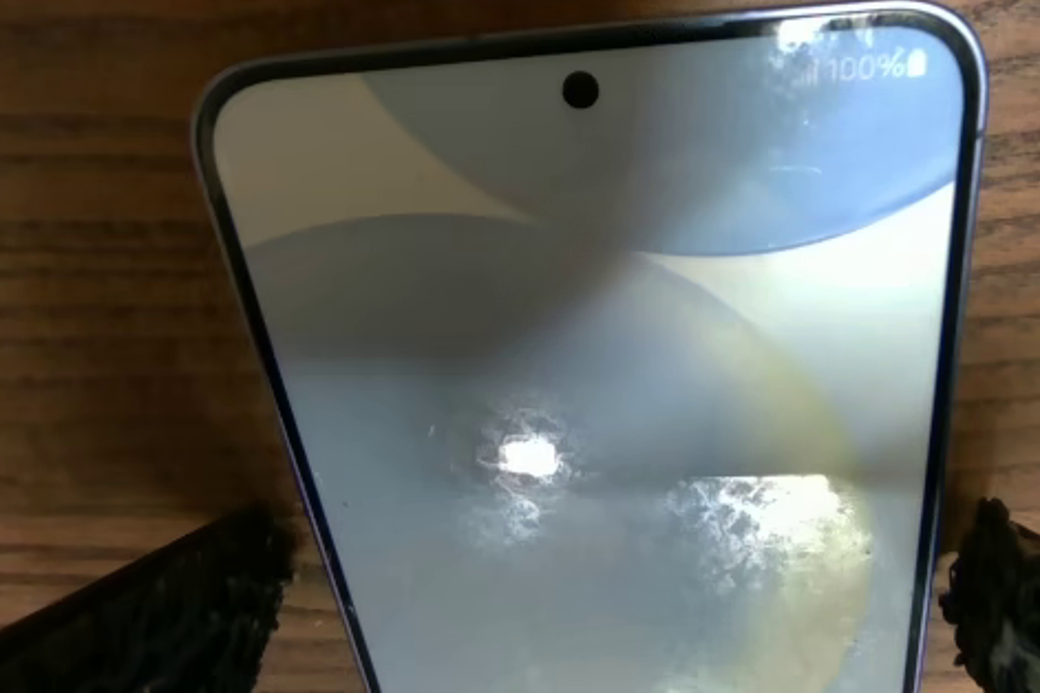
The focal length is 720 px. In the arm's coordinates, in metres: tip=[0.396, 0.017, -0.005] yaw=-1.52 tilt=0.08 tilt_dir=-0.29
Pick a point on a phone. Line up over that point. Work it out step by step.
Phone: pixel (608, 340)
Where the gripper would land: (622, 550)
Offset right in the image ≈ -0.002 m
Offset up in the image ≈ 0.034 m
Image right, in the arm's axes = (cos(yaw), sin(yaw)) = (cos(-1.52), sin(-1.52)) = (0.051, -0.999)
Image up, in the arm's axes = (-sin(yaw), cos(yaw)) = (0.999, 0.051)
Move = offset right × image right + offset up × image up = -0.002 × (0.051, -0.999) + 0.034 × (0.999, 0.051) = (0.034, 0.004) m
Target = tip + move = (0.396, 0.017) + (0.034, 0.004) = (0.430, 0.021) m
Length of the move = √(0.034² + 0.004²) = 0.034 m
Lined up before the move (within 0.02 m)? 0.034 ≥ 0.02, so no
